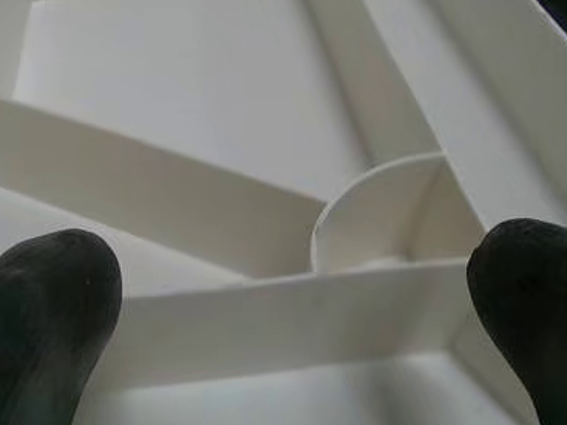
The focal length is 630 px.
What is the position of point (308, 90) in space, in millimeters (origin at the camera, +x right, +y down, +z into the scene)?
(7, -37, 192)

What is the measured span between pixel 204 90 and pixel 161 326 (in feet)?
0.32

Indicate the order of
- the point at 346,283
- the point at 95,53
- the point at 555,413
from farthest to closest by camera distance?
1. the point at 95,53
2. the point at 346,283
3. the point at 555,413

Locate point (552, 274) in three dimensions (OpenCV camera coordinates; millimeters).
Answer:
(35, 8, 83)

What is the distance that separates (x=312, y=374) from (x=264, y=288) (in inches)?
0.91

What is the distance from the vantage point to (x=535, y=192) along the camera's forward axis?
167 mm

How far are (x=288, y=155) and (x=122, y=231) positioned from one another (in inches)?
1.95

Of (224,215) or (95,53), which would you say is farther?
(95,53)

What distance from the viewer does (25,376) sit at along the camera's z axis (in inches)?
2.57

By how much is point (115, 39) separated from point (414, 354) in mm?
143

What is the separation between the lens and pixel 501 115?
0.19 m

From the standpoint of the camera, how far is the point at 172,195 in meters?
0.14

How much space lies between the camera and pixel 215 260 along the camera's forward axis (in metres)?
0.15

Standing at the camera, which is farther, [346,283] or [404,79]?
[404,79]

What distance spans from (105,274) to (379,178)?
6.5 cm

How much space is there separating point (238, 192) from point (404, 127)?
0.147ft

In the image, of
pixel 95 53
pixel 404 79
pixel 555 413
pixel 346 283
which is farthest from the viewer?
pixel 95 53

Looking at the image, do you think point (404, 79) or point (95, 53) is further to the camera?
point (95, 53)

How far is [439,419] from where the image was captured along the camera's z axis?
12.1cm

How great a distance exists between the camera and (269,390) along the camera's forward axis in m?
0.12

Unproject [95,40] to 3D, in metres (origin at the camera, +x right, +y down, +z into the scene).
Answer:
(-0.062, -0.057, 0.206)

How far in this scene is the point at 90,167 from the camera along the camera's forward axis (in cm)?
14.5

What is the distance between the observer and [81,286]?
86 mm
